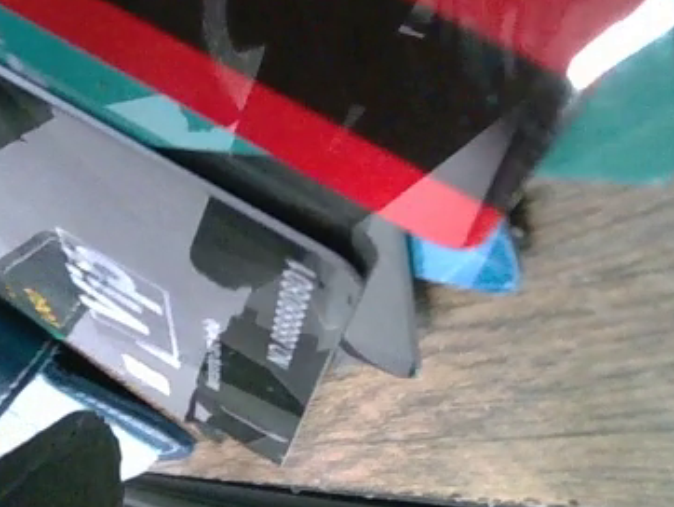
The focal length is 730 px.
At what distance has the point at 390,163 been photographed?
0.046 metres

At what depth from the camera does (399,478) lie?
11.5 centimetres

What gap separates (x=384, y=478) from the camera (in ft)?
0.392

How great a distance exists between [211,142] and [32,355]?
4.88 inches

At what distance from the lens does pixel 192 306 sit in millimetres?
93

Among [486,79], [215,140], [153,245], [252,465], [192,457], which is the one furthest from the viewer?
[192,457]

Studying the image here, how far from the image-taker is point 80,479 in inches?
3.52

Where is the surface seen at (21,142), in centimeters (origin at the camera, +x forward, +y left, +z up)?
(8.0, 3.5, 1.2)

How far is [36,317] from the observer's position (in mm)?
152

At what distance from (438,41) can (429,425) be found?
2.44 inches

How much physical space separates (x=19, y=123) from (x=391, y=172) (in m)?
0.047

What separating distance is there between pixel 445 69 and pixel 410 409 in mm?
58

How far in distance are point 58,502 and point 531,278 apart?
0.060m

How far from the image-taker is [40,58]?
0.201 ft

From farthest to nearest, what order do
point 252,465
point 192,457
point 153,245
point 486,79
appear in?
1. point 192,457
2. point 252,465
3. point 153,245
4. point 486,79

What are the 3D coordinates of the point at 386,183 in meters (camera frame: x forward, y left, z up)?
(0.049, -0.003, 0.005)

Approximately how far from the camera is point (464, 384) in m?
0.074

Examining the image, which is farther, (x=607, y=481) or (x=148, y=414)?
(x=148, y=414)

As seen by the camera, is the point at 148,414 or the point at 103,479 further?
the point at 148,414

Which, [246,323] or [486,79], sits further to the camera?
[246,323]

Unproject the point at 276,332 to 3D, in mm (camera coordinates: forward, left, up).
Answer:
(84, 7, -9)

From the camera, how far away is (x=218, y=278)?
79mm
